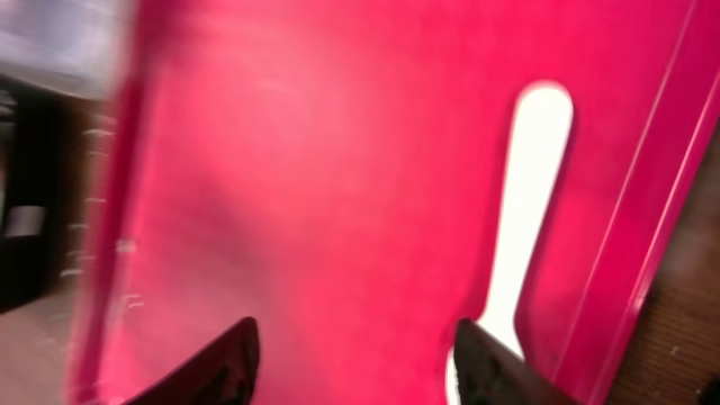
Prompt: Camera distance of the spot at x=343, y=374, in centimeters?
Response: 20.0

Prompt: Work out whether the spot at x=185, y=360 or the spot at x=368, y=279 is the more distant one.
Response: spot at x=185, y=360

Prompt: Which is further into the scene, the spot at x=468, y=164 or the spot at x=316, y=144?
Response: spot at x=316, y=144

Prompt: Give me the range from the camera to the spot at x=86, y=375. Answer in centimeters.
Response: 26.0

Prompt: What's the camera's distance to the spot at x=399, y=293, in centimeters?
Response: 18.8

Prompt: What's the 3D distance the spot at x=343, y=374 to the spot at x=399, y=293, in centimeters?
Response: 5.8

Prompt: Could you tell me how far apart the spot at x=86, y=375 and the spot at x=468, y=164 really are, in centimeters?
Response: 29.9

